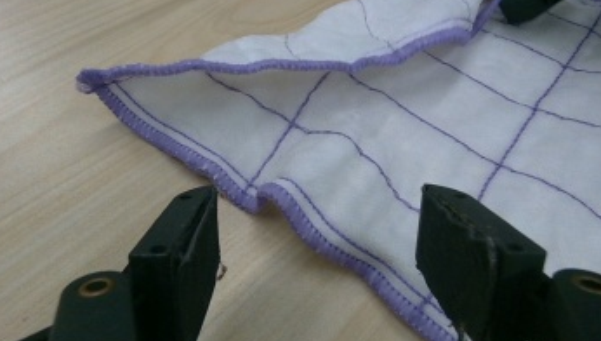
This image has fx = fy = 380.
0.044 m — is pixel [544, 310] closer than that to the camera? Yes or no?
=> No.
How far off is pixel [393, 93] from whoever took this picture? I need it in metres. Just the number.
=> 0.191
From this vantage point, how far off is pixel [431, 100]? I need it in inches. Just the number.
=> 7.5
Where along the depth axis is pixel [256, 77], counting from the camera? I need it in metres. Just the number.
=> 0.185
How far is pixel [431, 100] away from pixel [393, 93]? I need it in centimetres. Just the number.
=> 1.9
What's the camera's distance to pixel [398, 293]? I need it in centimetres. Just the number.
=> 13.4
